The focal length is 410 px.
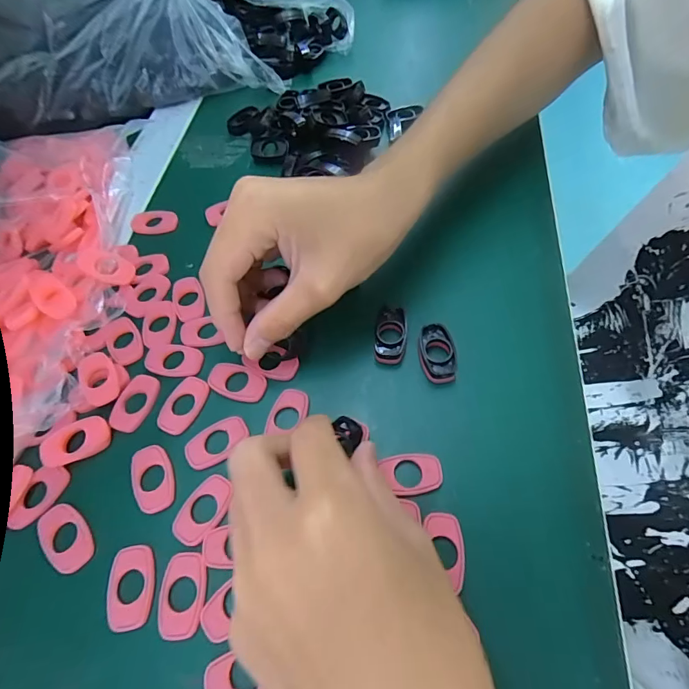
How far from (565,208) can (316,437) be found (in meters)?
0.465

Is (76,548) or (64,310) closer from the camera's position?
(76,548)

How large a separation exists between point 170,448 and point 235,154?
0.801ft

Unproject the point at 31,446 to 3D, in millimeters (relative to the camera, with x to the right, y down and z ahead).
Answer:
(-165, 54, 218)

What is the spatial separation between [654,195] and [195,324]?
28.7 cm

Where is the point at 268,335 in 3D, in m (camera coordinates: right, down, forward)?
(-0.037, -0.005, 0.204)

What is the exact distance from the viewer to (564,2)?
0.253m

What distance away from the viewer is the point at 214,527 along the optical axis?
0.190 m

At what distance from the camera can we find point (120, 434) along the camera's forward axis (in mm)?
219

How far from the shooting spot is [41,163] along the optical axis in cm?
33.2

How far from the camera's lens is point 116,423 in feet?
0.722

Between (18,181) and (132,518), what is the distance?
11.73 inches

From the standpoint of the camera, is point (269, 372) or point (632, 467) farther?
point (632, 467)

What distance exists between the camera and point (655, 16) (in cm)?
22.8

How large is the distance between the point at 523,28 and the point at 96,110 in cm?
35.5

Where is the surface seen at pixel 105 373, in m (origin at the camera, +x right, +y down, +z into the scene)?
(-0.135, 0.017, 0.234)

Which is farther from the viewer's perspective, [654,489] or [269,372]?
[654,489]

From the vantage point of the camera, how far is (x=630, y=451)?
0.288 metres

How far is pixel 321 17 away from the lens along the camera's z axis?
0.414 meters

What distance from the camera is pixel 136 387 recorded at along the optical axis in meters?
0.231

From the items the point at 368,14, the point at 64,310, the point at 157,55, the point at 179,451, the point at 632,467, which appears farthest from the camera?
the point at 368,14

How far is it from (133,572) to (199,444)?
0.061 meters

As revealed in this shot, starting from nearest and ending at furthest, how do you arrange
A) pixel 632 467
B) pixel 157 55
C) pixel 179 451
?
pixel 179 451 < pixel 632 467 < pixel 157 55
